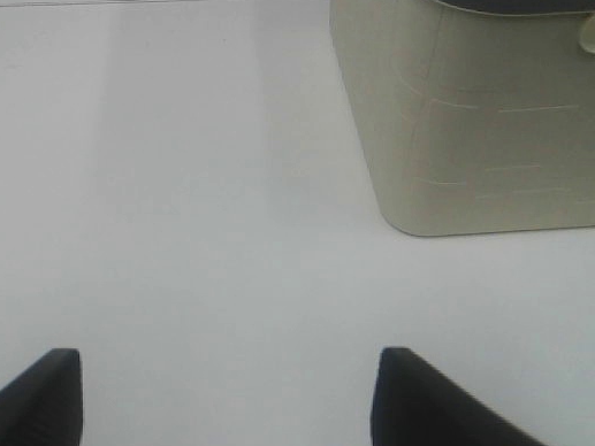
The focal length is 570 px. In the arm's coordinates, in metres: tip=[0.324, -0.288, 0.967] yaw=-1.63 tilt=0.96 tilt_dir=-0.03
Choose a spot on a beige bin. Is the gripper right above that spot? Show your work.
Beige bin: at (468, 122)
Where the gripper would land: below the picture
Offset right in the picture ~ 0.146 m
Offset up in the picture ~ 0.213 m
Picture right, in the arm's axes = (cos(yaw), sin(yaw)) = (cos(-1.63), sin(-1.63)) = (-0.059, -0.998)
Picture up, in the arm's axes = (-sin(yaw), cos(yaw)) = (0.998, -0.059)
Move = offset right * picture right + offset up * picture up = 0.146 * (-0.059, -0.998) + 0.213 * (0.998, -0.059) = (0.204, -0.158) m
Target = tip + move = (0.324, -0.288) + (0.204, -0.158) = (0.528, -0.446) m
Distance to move = sqrt(0.204**2 + (-0.158)**2) = 0.258 m
Lined up (within 0.02 m)? 0.258 >= 0.02, so no
